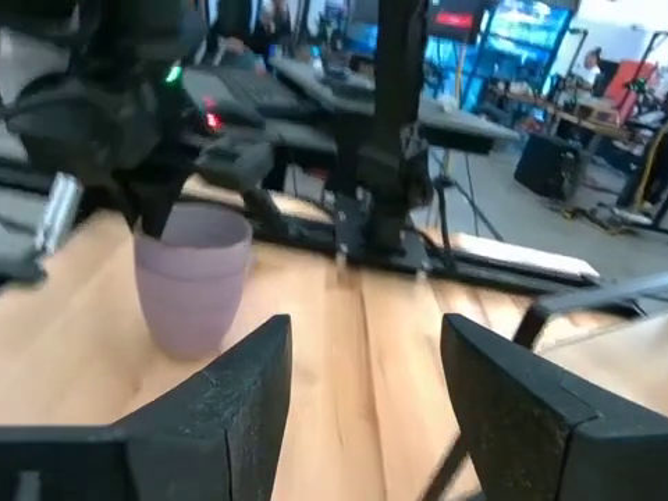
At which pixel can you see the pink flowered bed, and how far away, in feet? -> I can't find the pink flowered bed in this picture.
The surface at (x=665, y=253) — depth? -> about 12.2 ft
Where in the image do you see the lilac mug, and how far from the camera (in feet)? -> (x=189, y=284), 1.1 ft
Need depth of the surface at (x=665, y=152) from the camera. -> about 12.9 ft
